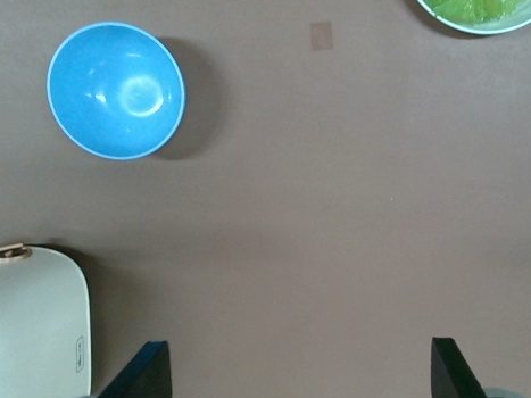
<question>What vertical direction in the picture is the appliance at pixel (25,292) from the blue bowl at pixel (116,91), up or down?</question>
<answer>down</answer>
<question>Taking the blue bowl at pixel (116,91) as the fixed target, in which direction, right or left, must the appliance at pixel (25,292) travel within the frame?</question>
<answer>right</answer>
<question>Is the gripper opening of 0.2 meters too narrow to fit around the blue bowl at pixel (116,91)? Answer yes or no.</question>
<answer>no</answer>
